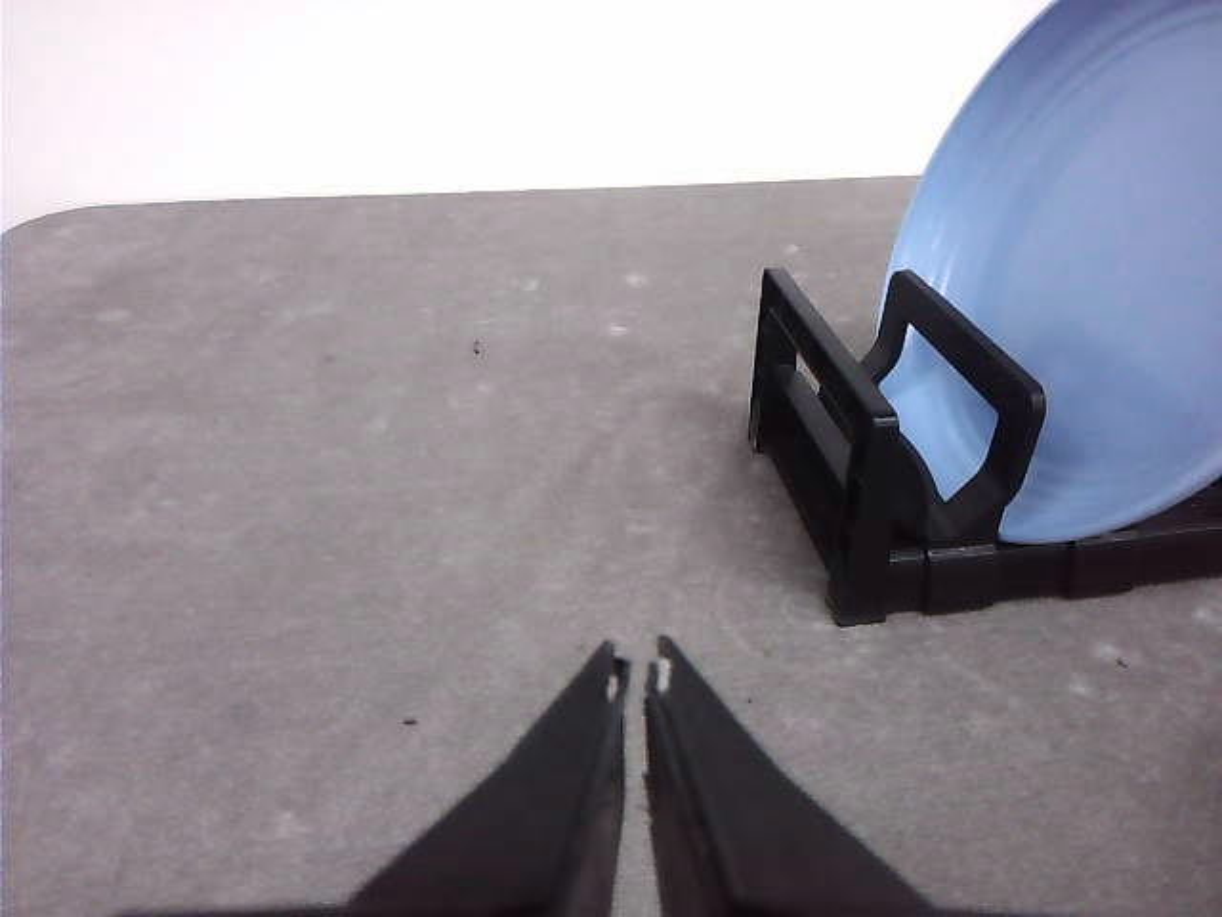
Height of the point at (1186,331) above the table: 92 mm
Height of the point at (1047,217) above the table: 99 mm
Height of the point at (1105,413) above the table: 58 mm
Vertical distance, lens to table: 207 mm
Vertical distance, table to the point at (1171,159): 131 mm
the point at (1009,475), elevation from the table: 47 mm
